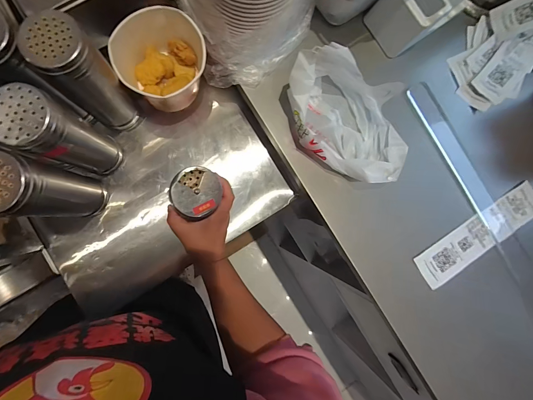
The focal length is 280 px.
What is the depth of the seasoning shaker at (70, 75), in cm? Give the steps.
Endpoints: (27, 17), (135, 124)
True size ≈ 20.3 cm
Size in the image = √((135 − 27)² + (124 − 17)²) = 152 px
Distance from the camera = focal length × true size / size in the image = 280 × 20.3 / 152 = 37.4 cm
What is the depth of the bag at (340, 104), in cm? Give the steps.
Endpoints: (346, 47), (346, 176)
True size ≈ 18.2 cm
Size in the image = 176 − 47 = 129 px
Distance from the camera = focal length × true size / size in the image = 280 × 18.2 / 129 = 39.5 cm
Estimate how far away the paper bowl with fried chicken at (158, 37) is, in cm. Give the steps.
Endpoints: (157, 5), (157, 110)
True size ≈ 16.2 cm
Size in the image = 110 − 5 = 105 px
Distance from the camera = focal length × true size / size in the image = 280 × 16.2 / 105 = 43.2 cm
